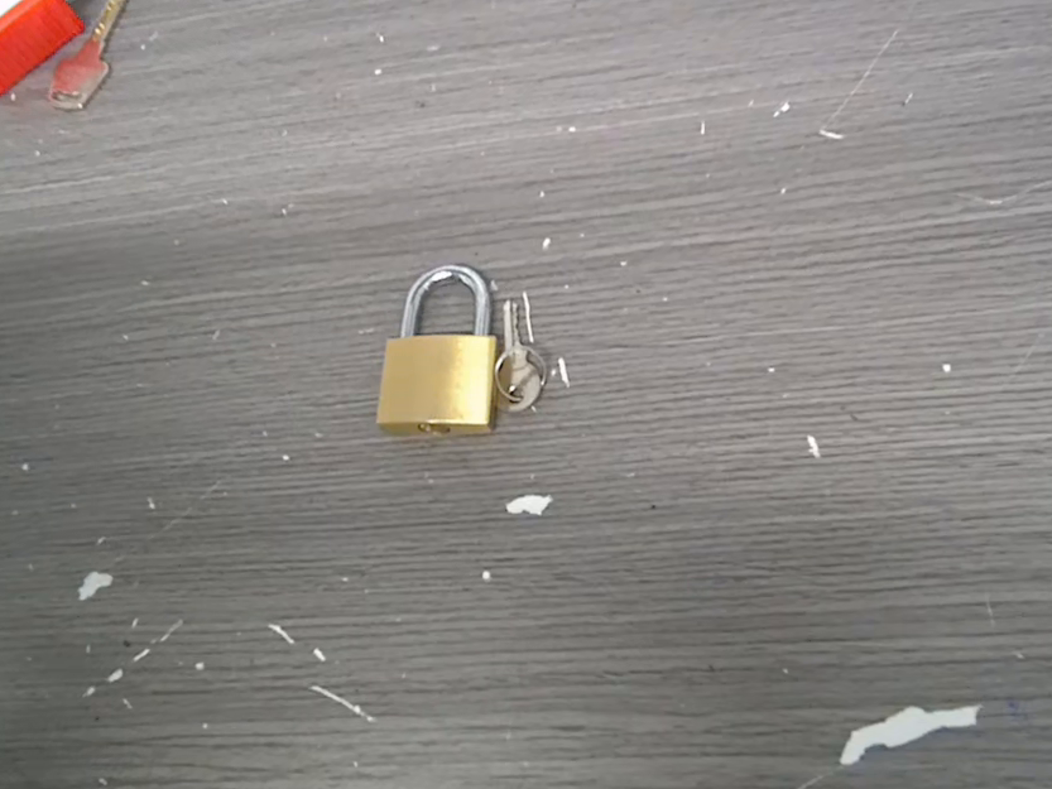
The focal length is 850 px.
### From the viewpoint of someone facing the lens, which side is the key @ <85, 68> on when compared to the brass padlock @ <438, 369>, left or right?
right

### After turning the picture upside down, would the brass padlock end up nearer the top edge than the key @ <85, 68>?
yes

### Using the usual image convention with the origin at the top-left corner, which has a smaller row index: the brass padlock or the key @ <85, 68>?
the key

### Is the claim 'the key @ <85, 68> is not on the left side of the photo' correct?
no

